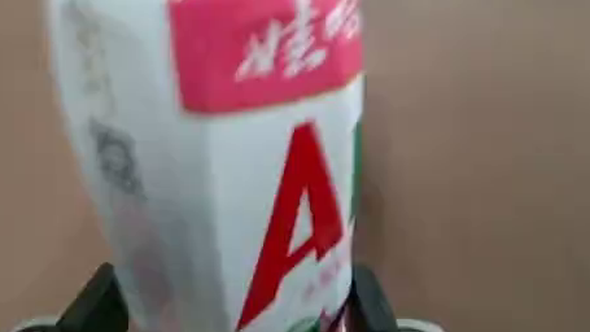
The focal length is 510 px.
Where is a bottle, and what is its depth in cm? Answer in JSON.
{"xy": [204, 14], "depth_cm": 7.0}
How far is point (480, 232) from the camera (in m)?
0.221
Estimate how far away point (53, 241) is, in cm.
22.7
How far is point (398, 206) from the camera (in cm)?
23.5
